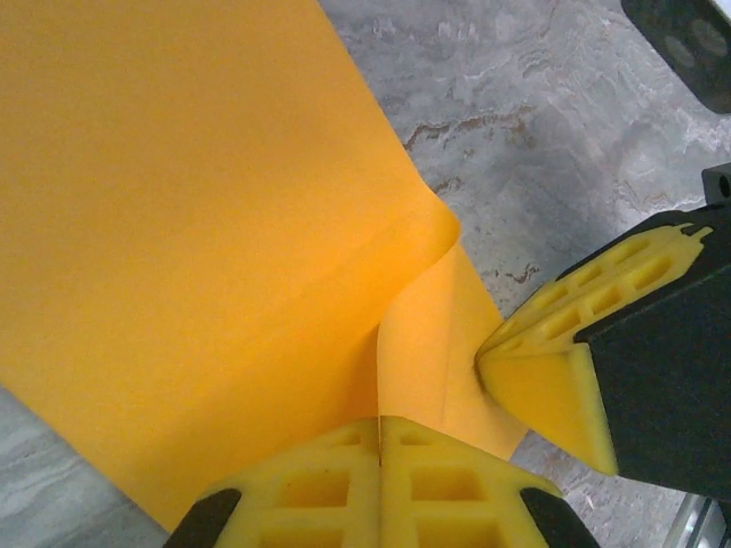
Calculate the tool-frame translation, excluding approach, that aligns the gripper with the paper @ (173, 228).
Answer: Move the gripper 0.041 metres to the left and 0.042 metres up.
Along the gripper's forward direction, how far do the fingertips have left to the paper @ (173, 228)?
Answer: 0.015 metres forward.
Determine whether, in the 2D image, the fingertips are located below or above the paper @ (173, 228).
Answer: In the 2D image, the fingertips are below the paper @ (173, 228).
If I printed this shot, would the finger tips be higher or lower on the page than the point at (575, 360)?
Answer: In the shot, the finger tips appear lower than the point at (575, 360).
